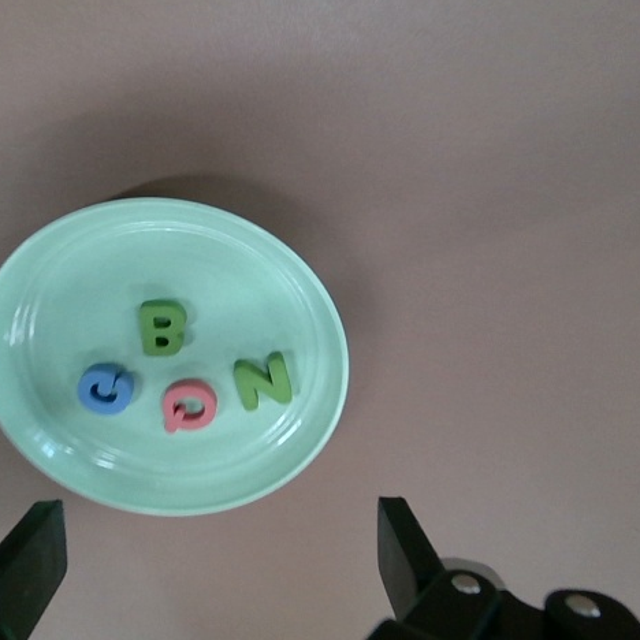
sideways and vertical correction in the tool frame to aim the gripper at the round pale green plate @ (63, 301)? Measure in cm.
You'd move 9.3 cm to the left and 5.2 cm up.

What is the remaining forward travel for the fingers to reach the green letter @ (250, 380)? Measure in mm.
That'd be 142 mm.

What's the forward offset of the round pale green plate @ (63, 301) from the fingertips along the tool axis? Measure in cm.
Still 13.3 cm.

